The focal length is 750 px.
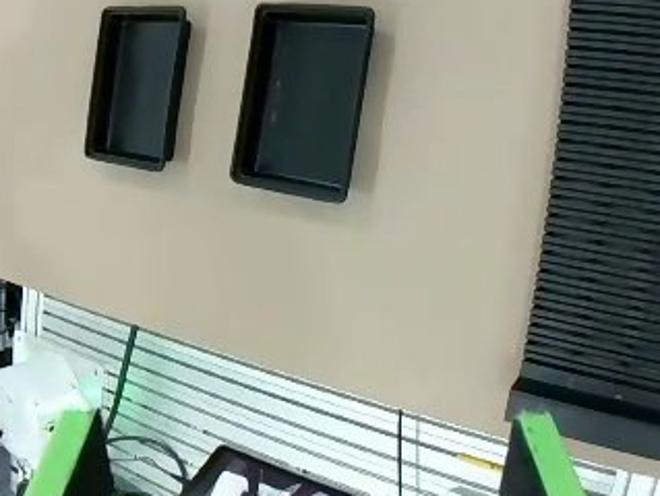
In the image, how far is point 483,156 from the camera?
0.655m

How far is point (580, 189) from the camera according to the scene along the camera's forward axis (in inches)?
23.28

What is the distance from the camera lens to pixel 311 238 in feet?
2.471

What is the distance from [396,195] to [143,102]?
1.158ft

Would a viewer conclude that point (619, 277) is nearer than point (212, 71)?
Yes

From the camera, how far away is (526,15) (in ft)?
2.047

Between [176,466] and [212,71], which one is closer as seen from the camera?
[212,71]

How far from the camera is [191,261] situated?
838 millimetres

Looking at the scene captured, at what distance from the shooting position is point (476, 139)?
0.657m

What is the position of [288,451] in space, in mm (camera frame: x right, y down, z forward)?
(-53, 270, 955)

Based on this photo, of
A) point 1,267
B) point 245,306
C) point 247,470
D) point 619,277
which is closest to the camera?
point 619,277

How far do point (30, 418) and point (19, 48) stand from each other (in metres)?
0.555

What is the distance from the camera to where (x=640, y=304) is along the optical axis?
0.571 meters

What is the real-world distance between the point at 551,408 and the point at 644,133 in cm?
23.9

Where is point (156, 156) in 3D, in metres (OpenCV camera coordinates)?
(-0.206, -0.109, 0.858)

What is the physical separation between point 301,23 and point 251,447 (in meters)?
0.568

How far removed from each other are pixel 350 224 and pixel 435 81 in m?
0.163

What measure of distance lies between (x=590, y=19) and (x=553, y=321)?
10.11 inches

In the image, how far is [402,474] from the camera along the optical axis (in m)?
0.867

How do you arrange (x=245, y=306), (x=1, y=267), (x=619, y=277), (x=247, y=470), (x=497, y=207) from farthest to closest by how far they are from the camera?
1. (x=1, y=267)
2. (x=247, y=470)
3. (x=245, y=306)
4. (x=497, y=207)
5. (x=619, y=277)

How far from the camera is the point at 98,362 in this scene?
1138 millimetres

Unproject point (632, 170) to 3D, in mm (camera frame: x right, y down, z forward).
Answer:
(247, -62, 567)

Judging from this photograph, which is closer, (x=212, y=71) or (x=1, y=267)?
(x=212, y=71)
